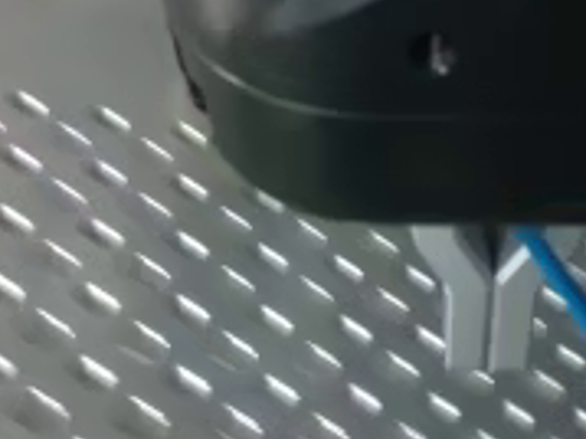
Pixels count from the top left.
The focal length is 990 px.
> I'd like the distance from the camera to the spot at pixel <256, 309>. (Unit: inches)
about 9.5 inches
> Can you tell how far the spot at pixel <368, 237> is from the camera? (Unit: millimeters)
about 268 millimeters
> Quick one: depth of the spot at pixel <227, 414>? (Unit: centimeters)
about 22.0 centimeters
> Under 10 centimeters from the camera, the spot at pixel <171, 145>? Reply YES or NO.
NO
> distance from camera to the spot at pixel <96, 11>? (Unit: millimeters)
about 303 millimeters
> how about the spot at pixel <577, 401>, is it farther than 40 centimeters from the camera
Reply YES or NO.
NO
